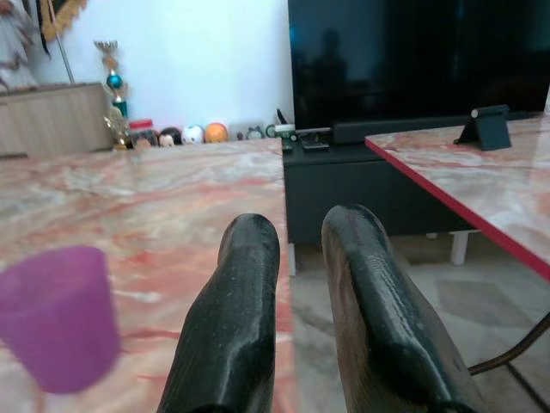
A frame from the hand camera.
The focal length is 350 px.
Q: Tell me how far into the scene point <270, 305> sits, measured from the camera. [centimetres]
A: 6.5 cm.
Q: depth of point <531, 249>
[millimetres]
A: 328 mm.
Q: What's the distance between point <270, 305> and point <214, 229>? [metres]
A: 0.381 m.
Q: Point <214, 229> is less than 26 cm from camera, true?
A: No.
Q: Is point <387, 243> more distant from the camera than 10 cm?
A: No.
